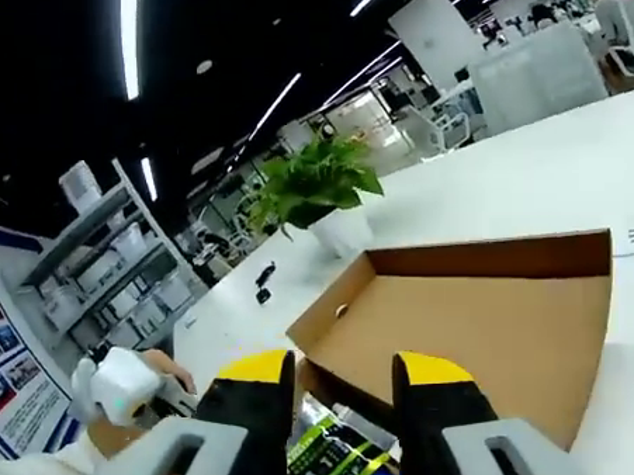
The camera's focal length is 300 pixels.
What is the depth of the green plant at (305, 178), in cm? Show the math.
Physical span ≈ 17.3 cm
Edges: (295, 153), (322, 216)
Apparent span = sqrt((322 - 295)^2 + (216 - 153)^2) = 69 px
Depth = focal length * physical span / apparent span = 300 * 17.3 / 69 = 75.2 cm
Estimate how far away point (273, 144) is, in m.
5.10
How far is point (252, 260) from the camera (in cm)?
160.8
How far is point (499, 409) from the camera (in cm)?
13.2
